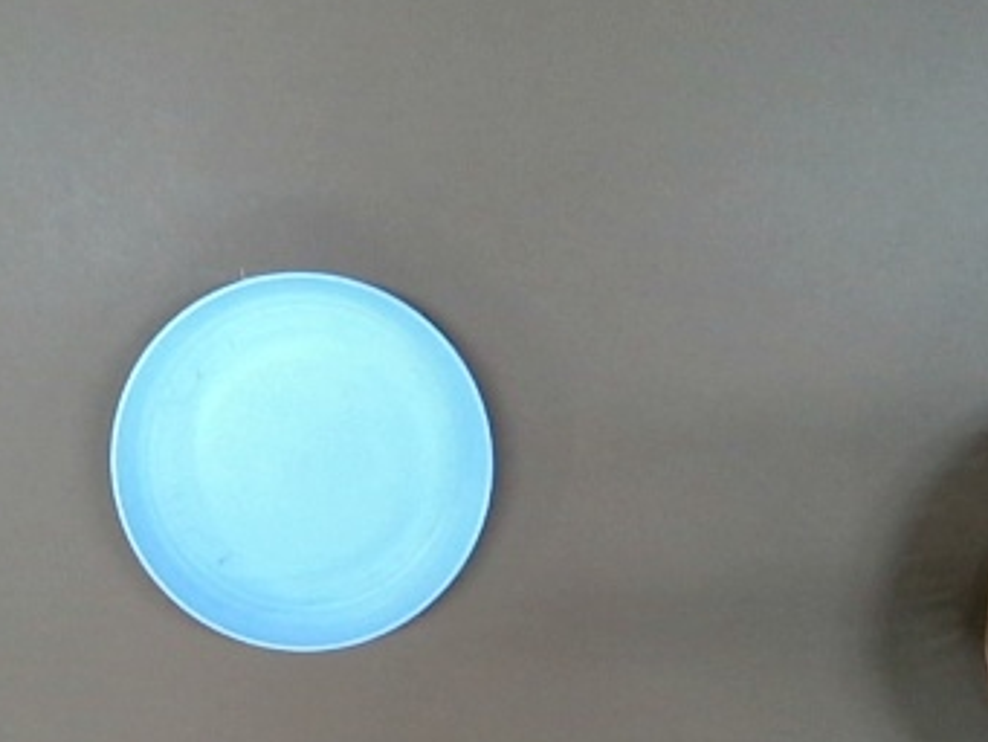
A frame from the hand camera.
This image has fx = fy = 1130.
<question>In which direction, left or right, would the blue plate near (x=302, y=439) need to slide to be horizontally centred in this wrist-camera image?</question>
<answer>Right</answer>
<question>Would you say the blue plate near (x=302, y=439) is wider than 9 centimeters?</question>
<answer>Yes</answer>
